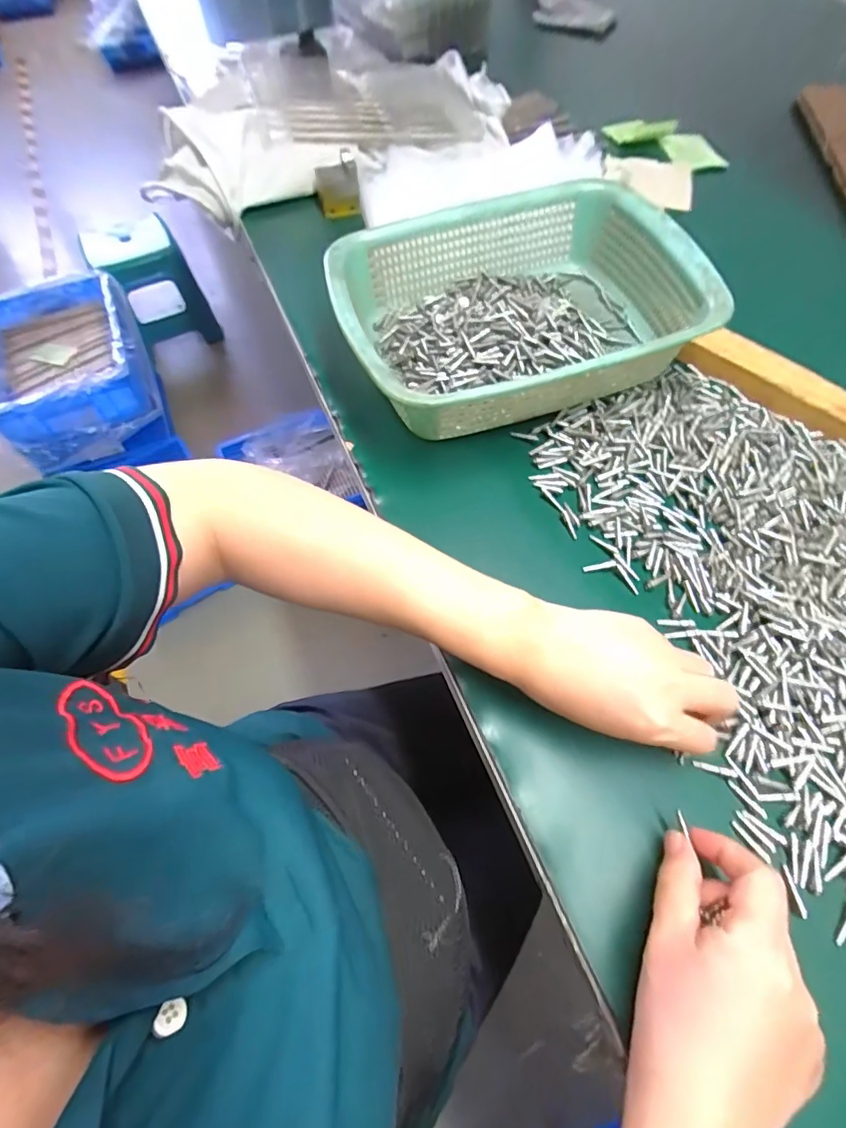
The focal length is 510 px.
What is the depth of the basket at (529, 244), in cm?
45.7
